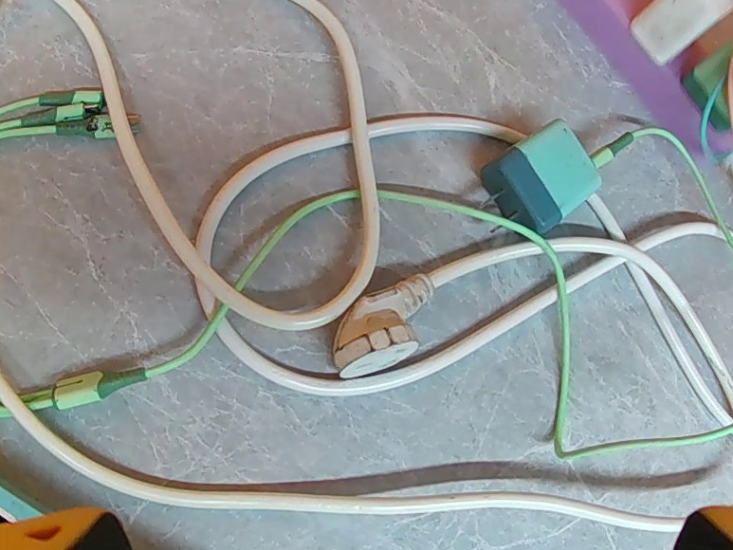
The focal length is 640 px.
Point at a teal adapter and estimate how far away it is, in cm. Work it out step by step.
Location: (541, 187)
Endpoints: (500, 210), (584, 150)
Apparent span = sqrt((584 - 500)^2 + (210 - 150)^2) = 103 px
Real span ≈ 5.1 cm
Distance from the camera = focal length * real span / apparent span = 640 * 5.1 / 103 = 31.7 cm
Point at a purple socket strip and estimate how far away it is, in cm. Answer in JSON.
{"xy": [613, 7], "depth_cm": 34.5}
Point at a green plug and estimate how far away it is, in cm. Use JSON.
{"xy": [710, 75], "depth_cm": 33.0}
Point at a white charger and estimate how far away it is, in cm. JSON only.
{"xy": [687, 10], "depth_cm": 30.9}
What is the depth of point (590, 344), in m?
0.306
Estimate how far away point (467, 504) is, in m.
0.263
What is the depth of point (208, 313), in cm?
25.9
